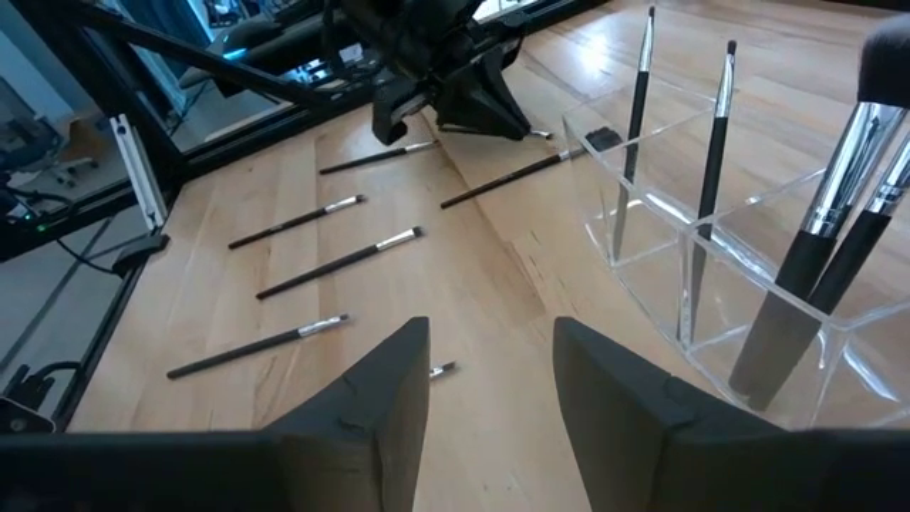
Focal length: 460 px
Input: left or right to line up w/ the makeup brush at (x=883, y=91)?
Output: Right.
Input: The silver ferrule at (x=873, y=123) closer than 20cm to the fingertips?
Output: Yes.
Input: Figure out if the end effector must move up or down in its own image frame to point at the makeup brush at (x=883, y=91).
Output: Up.
Input: How far ahead of the fingertips, in the direction they point, is the makeup brush at (x=883, y=91)?
Output: 6.5cm.
